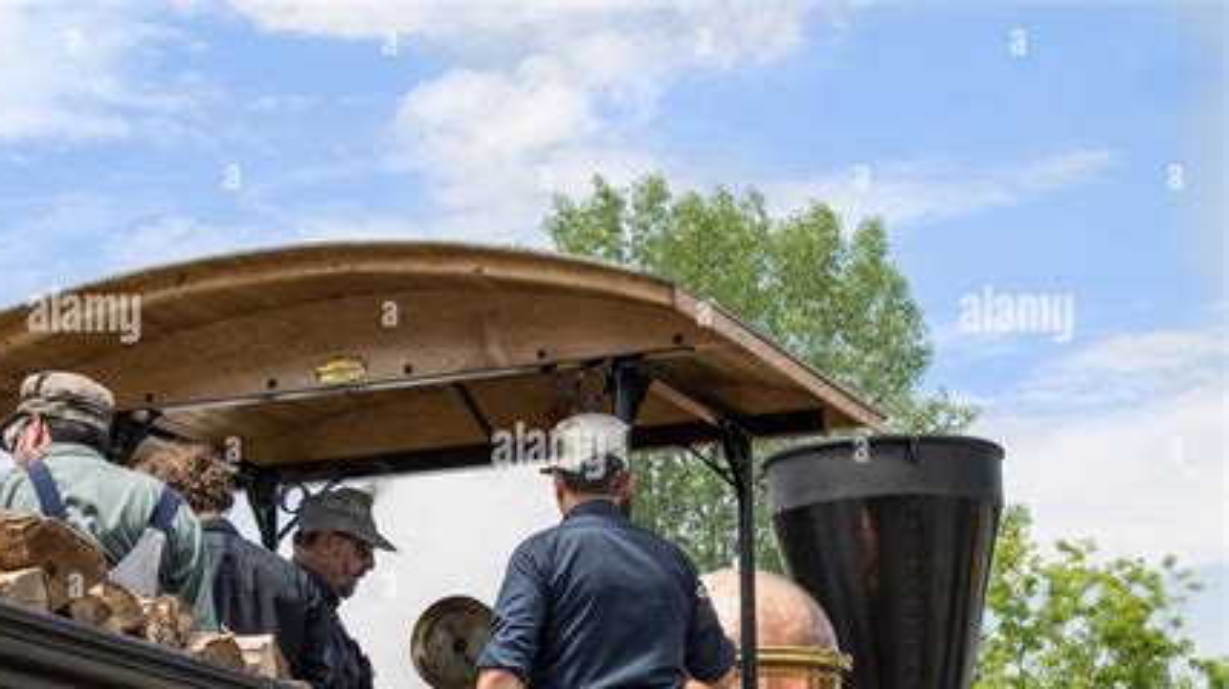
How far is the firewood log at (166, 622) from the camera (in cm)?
405.1
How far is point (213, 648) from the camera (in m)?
4.074
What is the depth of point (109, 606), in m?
3.889
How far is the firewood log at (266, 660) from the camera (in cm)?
426.6
